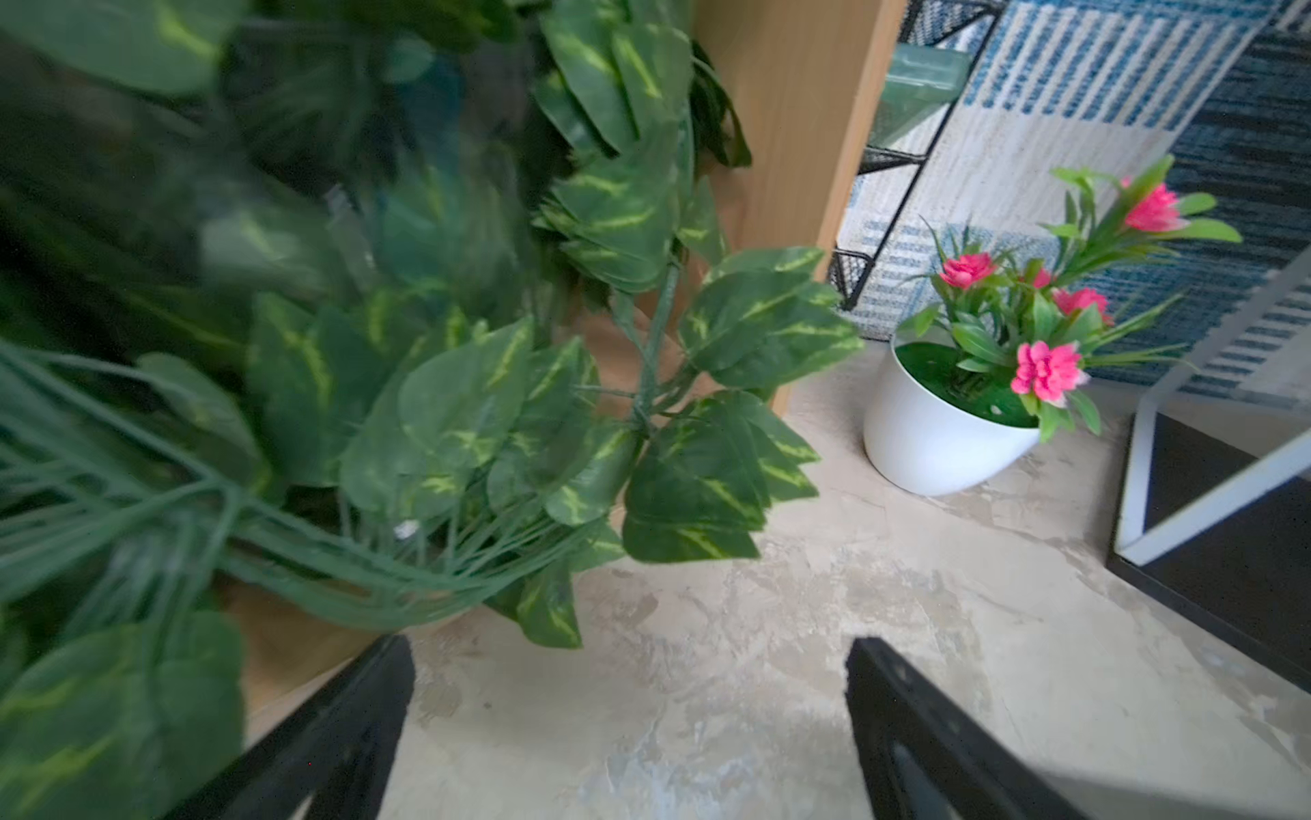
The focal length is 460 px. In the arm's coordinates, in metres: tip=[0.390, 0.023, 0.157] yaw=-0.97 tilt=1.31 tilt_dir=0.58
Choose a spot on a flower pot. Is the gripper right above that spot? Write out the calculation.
Flower pot: at (935, 448)
Where the gripper would land: (606, 807)
Gap right in the image: about 0.200 m
Gap up in the image: about 0.160 m
Image right, in the arm's axes = (cos(yaw), sin(yaw)) = (cos(-0.97), sin(-0.97)) = (0.565, -0.825)
Image up, in the arm's axes = (-sin(yaw), cos(yaw)) = (0.825, 0.565)
Move = gap right * image right + gap up * image up = 0.200 * (0.565, -0.825) + 0.160 * (0.825, 0.565) = (0.245, -0.075) m
New position = tip + move = (0.390, 0.023) + (0.245, -0.075) = (0.635, -0.052) m
Length of the move = sqrt(0.245^2 + (-0.075)^2) = 0.256 m
Lined up (within 0.02 m)? 0.256 >= 0.02, so no
